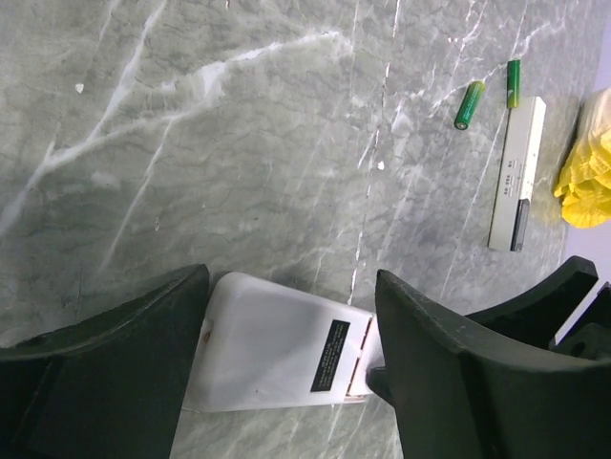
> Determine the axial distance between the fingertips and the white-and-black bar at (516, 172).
Estimated 0.196 metres.
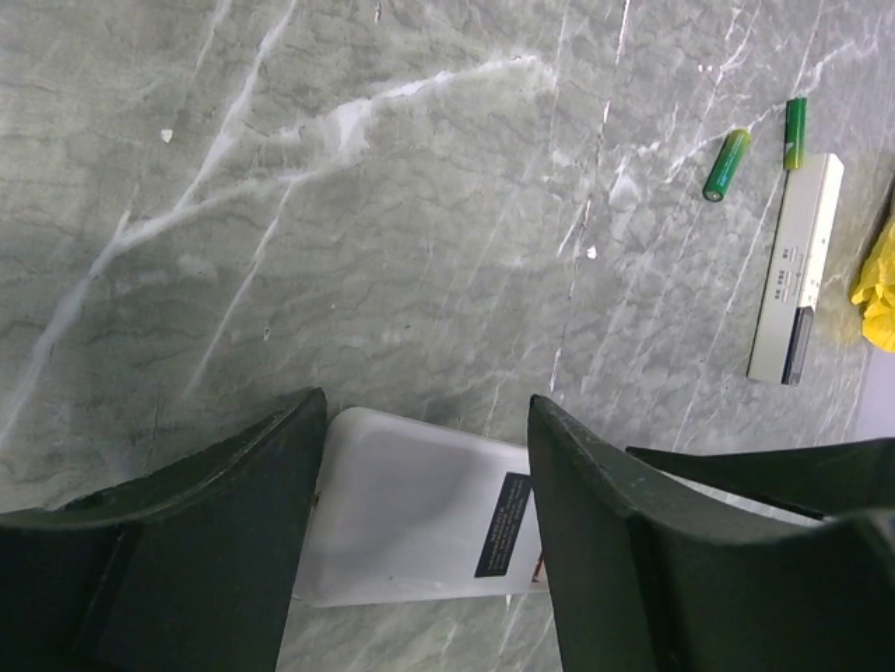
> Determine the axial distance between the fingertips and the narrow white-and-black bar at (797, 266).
Estimated 0.181 metres.
